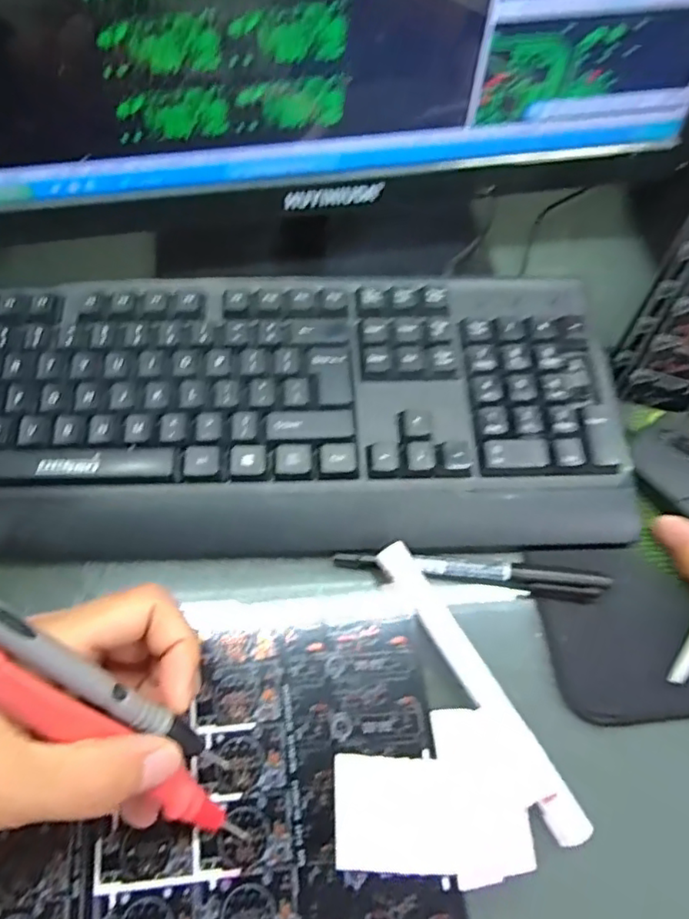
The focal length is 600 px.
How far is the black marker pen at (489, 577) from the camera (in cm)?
31.3
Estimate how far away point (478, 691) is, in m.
0.28
